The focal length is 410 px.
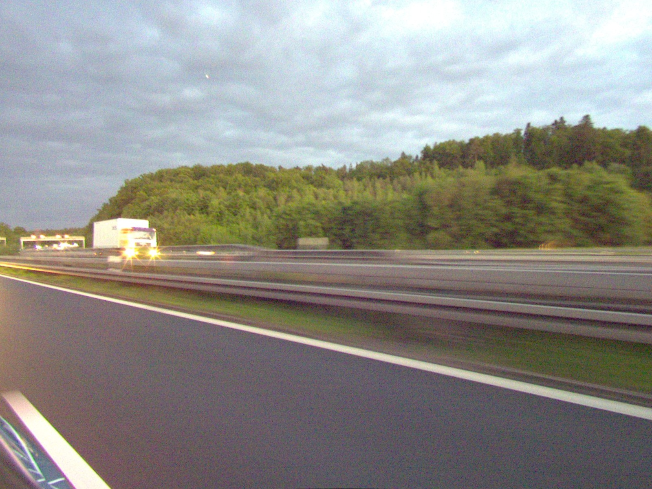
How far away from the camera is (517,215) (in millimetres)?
68517

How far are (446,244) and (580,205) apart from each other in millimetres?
27218

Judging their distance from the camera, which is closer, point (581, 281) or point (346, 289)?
point (581, 281)

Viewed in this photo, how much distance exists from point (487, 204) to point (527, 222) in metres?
7.35

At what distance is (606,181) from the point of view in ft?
228

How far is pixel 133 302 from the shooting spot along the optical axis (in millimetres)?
12494

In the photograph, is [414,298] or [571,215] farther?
[571,215]

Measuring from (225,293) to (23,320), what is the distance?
14.3 ft

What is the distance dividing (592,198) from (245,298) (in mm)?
75135

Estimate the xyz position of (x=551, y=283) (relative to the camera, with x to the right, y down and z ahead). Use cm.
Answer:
(287, 49, 503)

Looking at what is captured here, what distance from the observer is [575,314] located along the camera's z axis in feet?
15.1

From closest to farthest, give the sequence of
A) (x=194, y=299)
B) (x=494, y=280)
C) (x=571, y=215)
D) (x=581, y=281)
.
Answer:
(x=581, y=281) → (x=494, y=280) → (x=194, y=299) → (x=571, y=215)

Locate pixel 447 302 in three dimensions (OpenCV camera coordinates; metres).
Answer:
(1.74, 0.81, 5.75)

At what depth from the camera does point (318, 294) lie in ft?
25.3

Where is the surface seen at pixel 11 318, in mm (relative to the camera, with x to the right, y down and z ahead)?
(-7055, 1618, 9501)

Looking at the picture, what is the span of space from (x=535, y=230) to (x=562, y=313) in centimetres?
7715

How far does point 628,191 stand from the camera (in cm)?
6646

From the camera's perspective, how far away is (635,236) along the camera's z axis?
2639 inches

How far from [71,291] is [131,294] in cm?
467

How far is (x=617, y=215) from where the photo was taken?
217 ft

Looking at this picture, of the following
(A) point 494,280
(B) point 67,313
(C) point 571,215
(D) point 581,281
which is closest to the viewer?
(D) point 581,281

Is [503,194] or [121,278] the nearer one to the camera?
[121,278]

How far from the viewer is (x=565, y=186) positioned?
7083 centimetres
